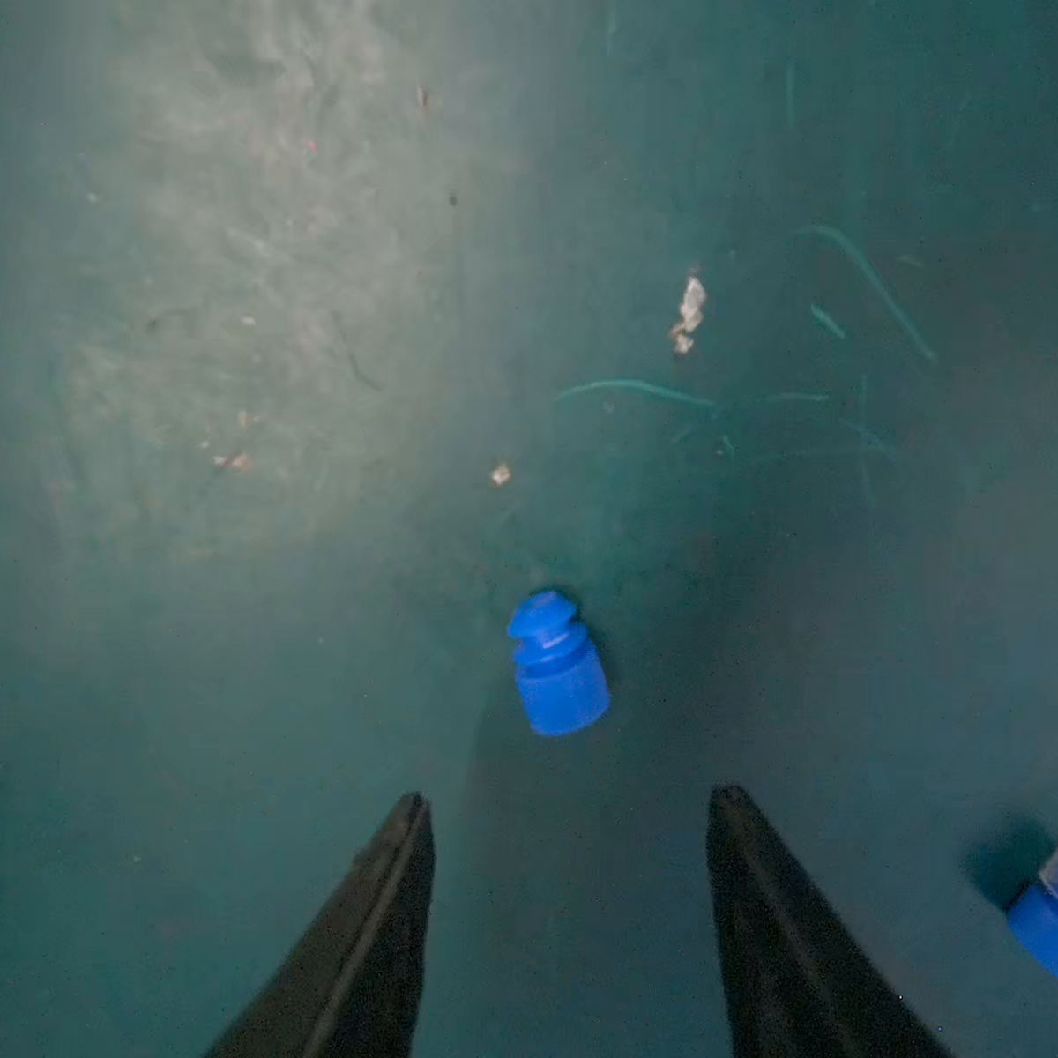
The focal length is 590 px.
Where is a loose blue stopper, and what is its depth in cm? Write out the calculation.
Position in the image: (558, 668)
Edge pixels: (515, 676), (597, 648)
Apparent size = √((597 - 515)² + (676 - 648)²) = 87 px
Real size ≈ 1.6 cm
Depth = focal length · real size / apparent size = 590 · 1.6 / 87 = 10.9 cm
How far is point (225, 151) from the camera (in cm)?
9.3
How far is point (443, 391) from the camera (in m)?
0.10
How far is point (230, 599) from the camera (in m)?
0.11
